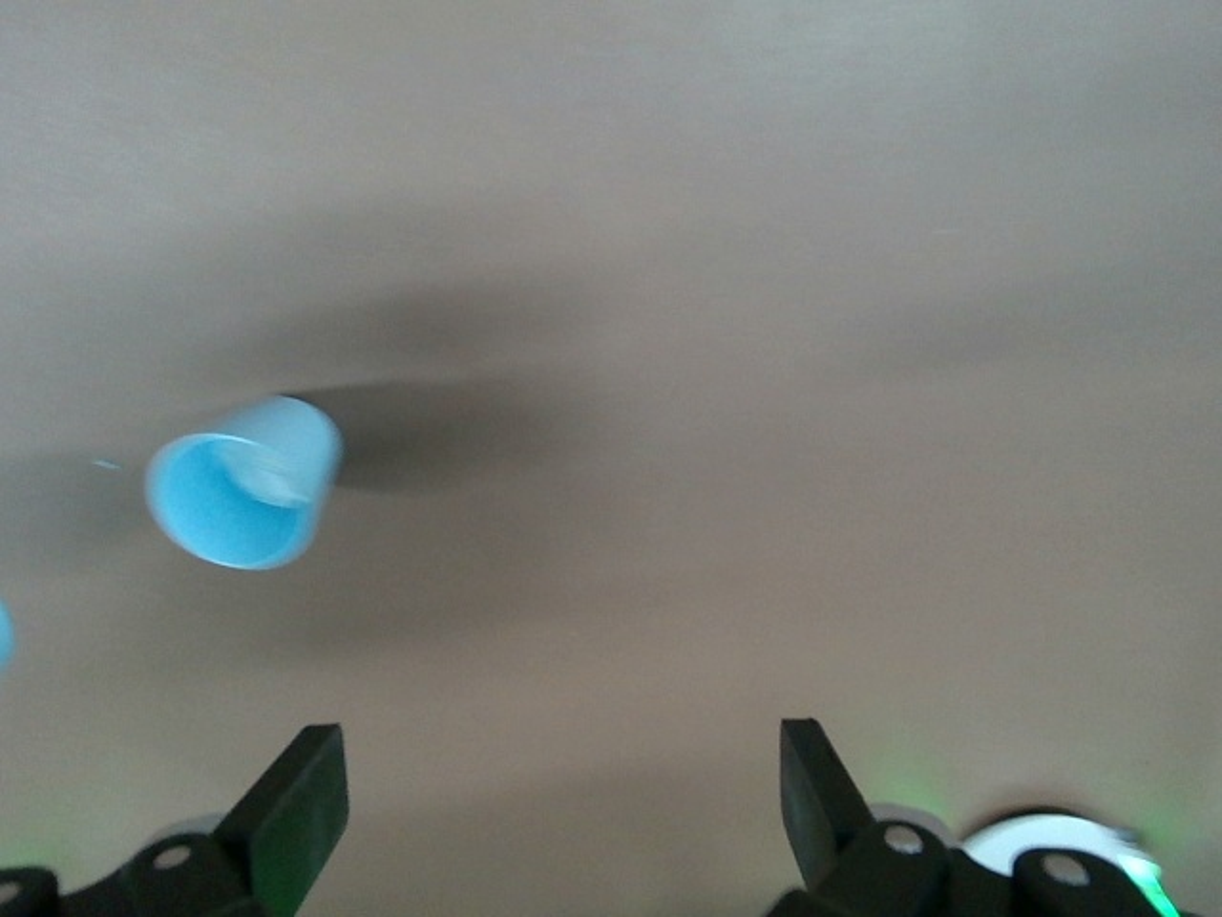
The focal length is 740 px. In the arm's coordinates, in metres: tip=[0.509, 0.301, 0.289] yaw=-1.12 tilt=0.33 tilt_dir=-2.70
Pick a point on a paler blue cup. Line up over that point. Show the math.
Paler blue cup: pixel (235, 491)
Where the gripper would land: (591, 349)
Error right in the image ≈ -0.194 m
Error up in the image ≈ -0.059 m
Image right, in the arm's axes = (cos(yaw), sin(yaw)) = (cos(-1.12), sin(-1.12)) = (0.436, -0.900)
Image up, in the arm's axes = (-sin(yaw), cos(yaw)) = (0.900, 0.436)
Move = error right * image right + error up * image up = -0.194 * (0.436, -0.900) + (-0.059) * (0.900, 0.436) = (-0.138, 0.149) m
Goal = tip + move = (0.509, 0.301) + (-0.138, 0.149) = (0.371, 0.450) m
Length of the move = sqrt((-0.138)^2 + 0.149^2) = 0.203 m
Lined up to begin with (within 0.02 m)? 0.203 >= 0.02, so no
